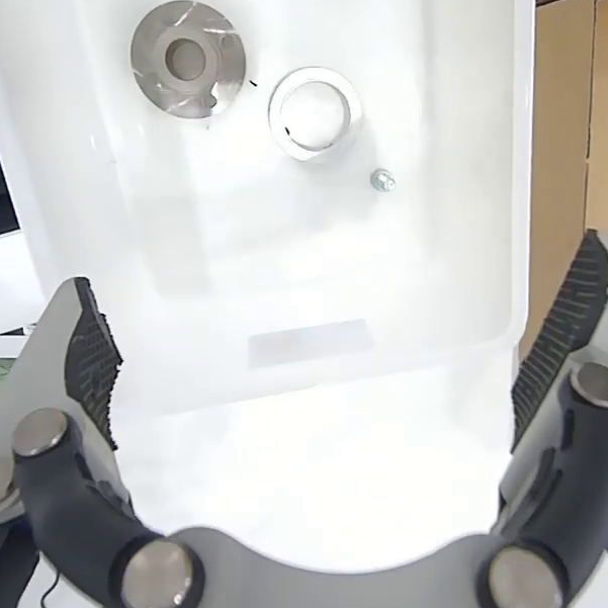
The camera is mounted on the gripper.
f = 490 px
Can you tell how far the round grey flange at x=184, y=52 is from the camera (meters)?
0.230m

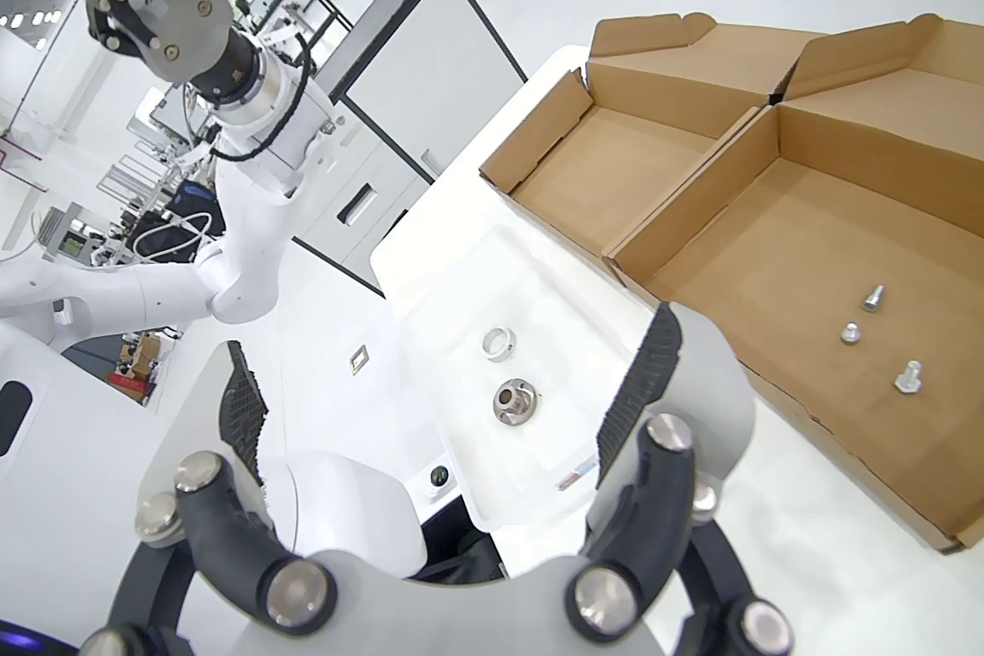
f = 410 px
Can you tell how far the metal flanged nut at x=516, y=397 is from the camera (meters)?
0.464m

